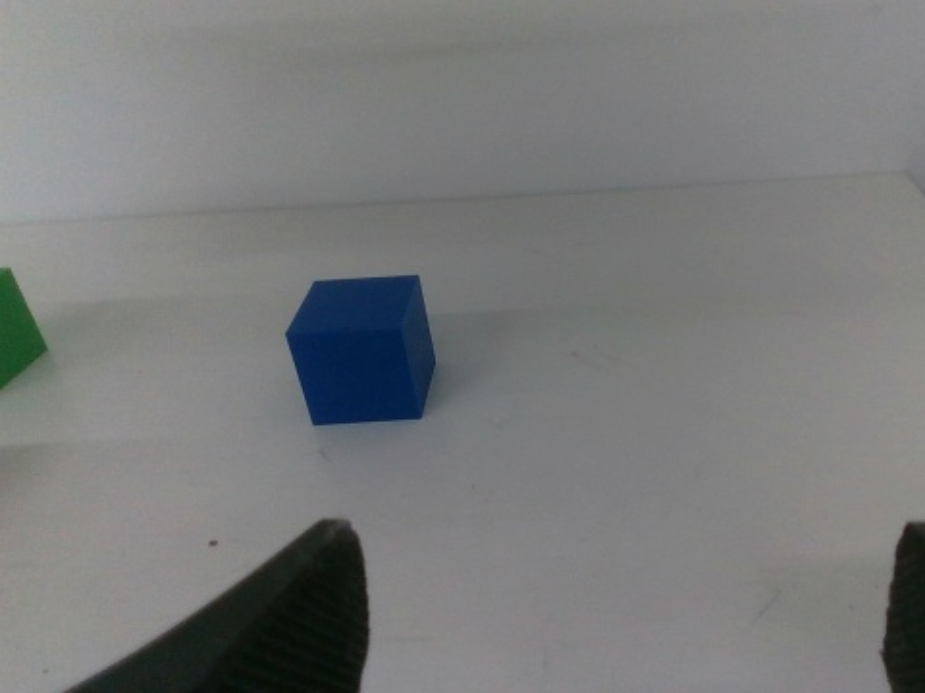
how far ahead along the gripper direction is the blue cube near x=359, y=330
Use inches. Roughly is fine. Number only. 10
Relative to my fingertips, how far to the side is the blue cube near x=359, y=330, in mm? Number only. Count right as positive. -106
